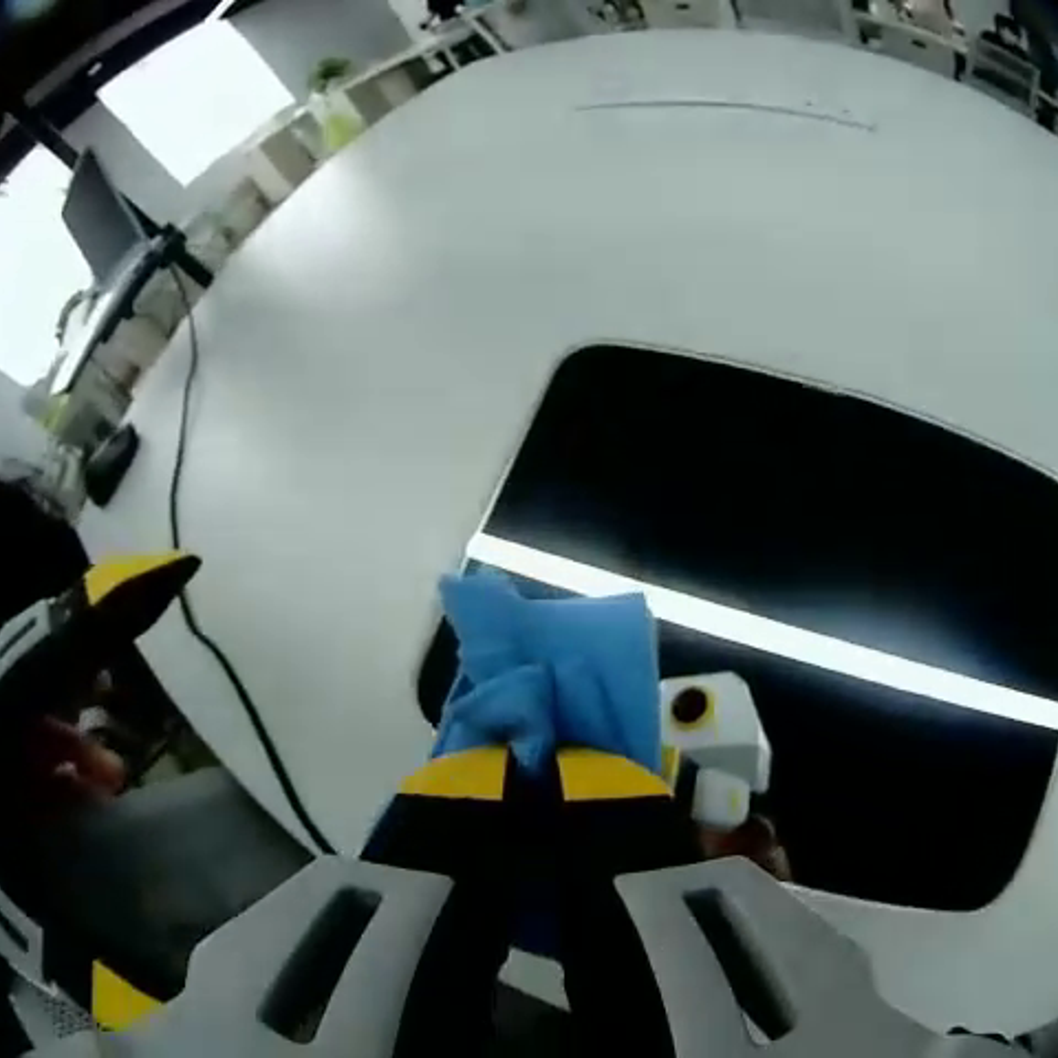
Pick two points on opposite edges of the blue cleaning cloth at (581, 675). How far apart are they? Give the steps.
Physical size ≈ 5.1 cm
Endpoints: (461, 669), (657, 679)
Size in the image = √((657 − 461)² + (679 − 669)²) = 196 px
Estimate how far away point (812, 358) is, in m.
0.143
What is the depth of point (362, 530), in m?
0.191
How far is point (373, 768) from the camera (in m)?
0.152
